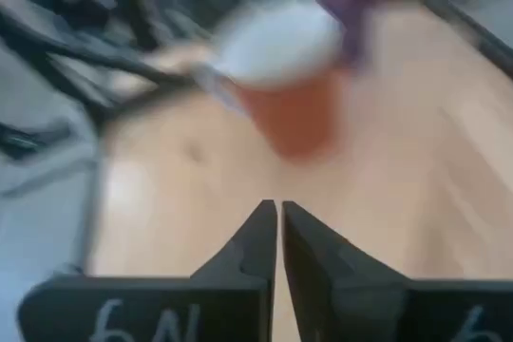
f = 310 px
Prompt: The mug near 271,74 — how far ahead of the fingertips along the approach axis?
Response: 152 millimeters.

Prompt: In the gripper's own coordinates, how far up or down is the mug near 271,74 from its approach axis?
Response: 42 millimeters up.

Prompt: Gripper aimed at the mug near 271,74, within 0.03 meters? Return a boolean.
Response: False

